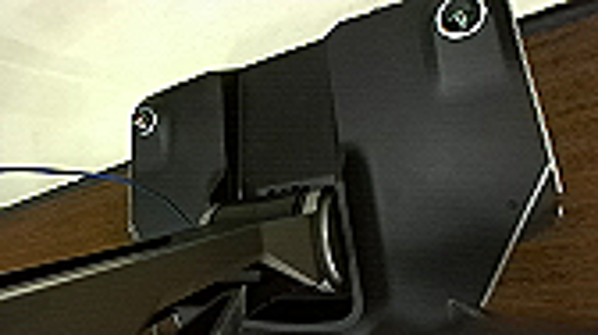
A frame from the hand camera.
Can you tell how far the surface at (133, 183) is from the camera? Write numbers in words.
fifty-one centimetres
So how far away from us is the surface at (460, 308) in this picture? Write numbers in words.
ten centimetres
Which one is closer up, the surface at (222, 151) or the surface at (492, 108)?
the surface at (492, 108)
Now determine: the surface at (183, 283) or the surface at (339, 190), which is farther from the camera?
the surface at (339, 190)
